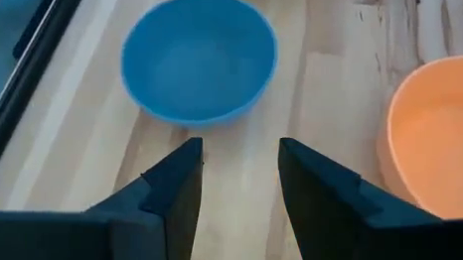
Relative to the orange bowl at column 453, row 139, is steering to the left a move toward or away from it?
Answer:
away from
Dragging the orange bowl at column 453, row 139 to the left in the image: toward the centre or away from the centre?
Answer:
toward the centre
